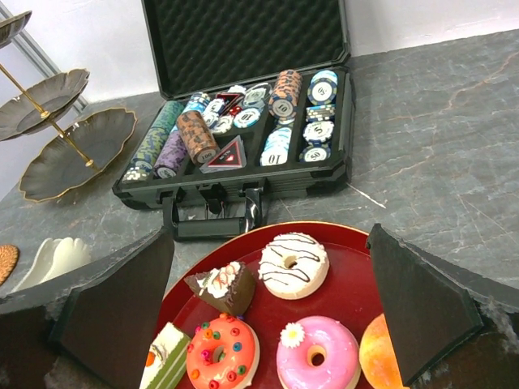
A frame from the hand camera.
If the picture were flipped upside down, would the pink donut seen at [317, 354] be above the white donut seen at [293, 263]?
Answer:
Yes.
From the camera's view, which side of the orange sprinkled donut seen at [224, 344] should I push, right or left, to slide it away from the pink donut seen at [317, 354]?
Answer:
Right.
